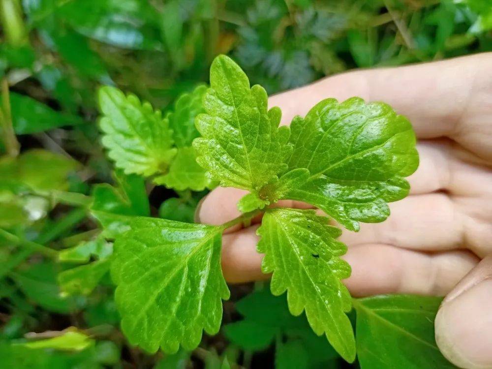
- How long is the broad green leaf @ (309,271) at its longest point? Use meters. A rough figure will do.
- 0.04 m.
- I'd like to know the width of the broad green leaf @ (309,271). Use meters. A rough figure will do.
- 0.02 m.
- For this image, determine the depth of the plant sprig held in hand. Use meters. A rough figure will do.
- 0.19 m.
- Find the true width of the plant sprig held in hand. Use meters. A rough figure will do.
- 0.09 m.
- How far is it from the broad green leaf @ (309,271) over to the plant sprig held in hand @ (271,173)? Use meters. A rough figure will do.
- 0.03 m.
